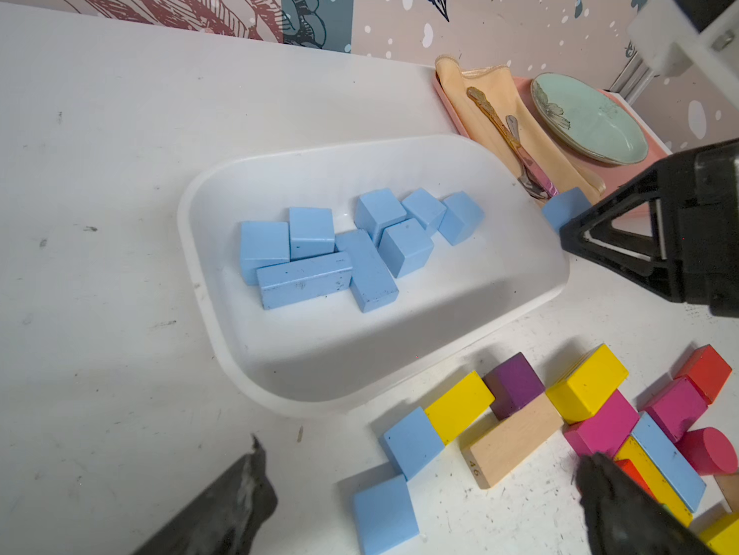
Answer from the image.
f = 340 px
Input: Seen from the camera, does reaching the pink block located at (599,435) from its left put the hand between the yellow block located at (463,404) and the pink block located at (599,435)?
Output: yes
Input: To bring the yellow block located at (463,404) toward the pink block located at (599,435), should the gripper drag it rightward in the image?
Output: yes
